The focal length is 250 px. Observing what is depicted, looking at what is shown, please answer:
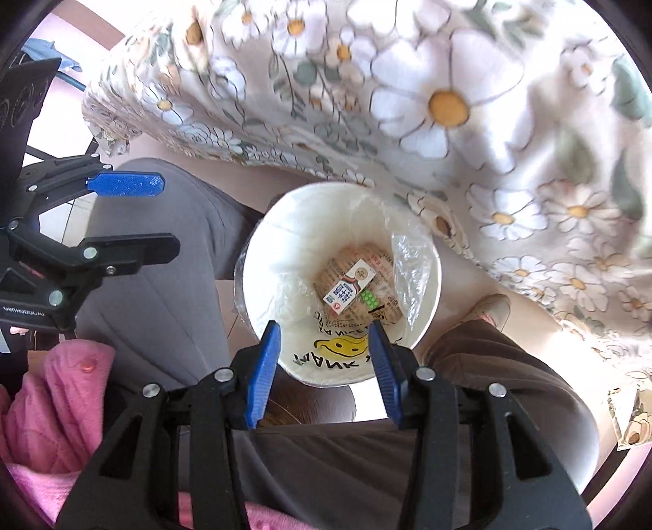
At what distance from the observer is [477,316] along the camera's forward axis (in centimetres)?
42.2

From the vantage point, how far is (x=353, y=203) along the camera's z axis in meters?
0.319

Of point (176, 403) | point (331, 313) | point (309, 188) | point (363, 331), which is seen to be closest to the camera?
point (176, 403)

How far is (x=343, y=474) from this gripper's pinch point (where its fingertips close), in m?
0.119

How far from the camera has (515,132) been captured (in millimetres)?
71

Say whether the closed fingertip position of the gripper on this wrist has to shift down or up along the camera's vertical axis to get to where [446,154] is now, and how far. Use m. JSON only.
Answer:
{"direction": "up", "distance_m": 0.096}

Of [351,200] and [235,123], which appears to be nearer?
[235,123]

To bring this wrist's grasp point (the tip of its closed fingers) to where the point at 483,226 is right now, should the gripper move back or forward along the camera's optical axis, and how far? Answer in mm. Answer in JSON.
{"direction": "forward", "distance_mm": 23}

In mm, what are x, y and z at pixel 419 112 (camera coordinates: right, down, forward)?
(47, -74, 97)

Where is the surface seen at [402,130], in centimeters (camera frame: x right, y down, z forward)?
(4.2, -7.2, 11.3)

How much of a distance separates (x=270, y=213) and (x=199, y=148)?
0.181 meters

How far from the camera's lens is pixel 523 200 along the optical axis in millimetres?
102

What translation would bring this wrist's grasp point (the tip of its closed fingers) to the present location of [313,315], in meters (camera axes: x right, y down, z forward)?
(-0.019, 0.051, 0.319)

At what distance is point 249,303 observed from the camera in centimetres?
31.5

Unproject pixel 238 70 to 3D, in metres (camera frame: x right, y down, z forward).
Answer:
(-0.061, -0.143, 0.132)

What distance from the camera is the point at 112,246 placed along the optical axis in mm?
81

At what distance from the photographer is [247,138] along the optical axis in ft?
0.899

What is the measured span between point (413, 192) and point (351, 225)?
0.187 metres

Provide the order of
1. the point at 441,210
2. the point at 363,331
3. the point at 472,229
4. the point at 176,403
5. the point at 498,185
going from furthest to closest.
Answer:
1. the point at 363,331
2. the point at 441,210
3. the point at 472,229
4. the point at 498,185
5. the point at 176,403

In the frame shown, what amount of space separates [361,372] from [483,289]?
358mm

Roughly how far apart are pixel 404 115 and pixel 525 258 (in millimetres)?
153

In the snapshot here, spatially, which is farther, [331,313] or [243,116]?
[331,313]

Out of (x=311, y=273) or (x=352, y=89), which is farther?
(x=311, y=273)

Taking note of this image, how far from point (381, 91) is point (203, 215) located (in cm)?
26.6

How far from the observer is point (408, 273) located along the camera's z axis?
24.8 centimetres

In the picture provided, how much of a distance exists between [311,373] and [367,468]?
164 millimetres

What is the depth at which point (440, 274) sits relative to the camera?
0.817 feet
